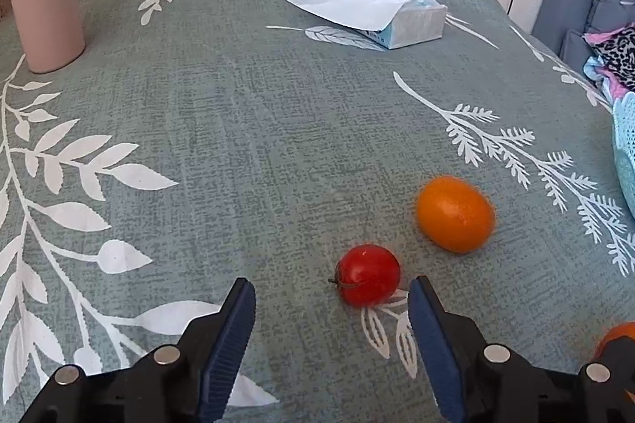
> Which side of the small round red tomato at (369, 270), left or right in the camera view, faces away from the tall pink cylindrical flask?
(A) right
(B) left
A
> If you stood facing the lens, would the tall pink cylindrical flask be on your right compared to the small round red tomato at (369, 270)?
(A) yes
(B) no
A
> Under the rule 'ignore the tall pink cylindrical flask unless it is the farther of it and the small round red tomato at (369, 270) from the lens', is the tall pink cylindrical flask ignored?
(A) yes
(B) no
B
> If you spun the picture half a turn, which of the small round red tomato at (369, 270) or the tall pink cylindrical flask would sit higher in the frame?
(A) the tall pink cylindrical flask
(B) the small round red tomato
B
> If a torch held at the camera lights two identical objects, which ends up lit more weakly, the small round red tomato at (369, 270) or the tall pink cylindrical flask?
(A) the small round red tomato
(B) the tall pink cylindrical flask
B
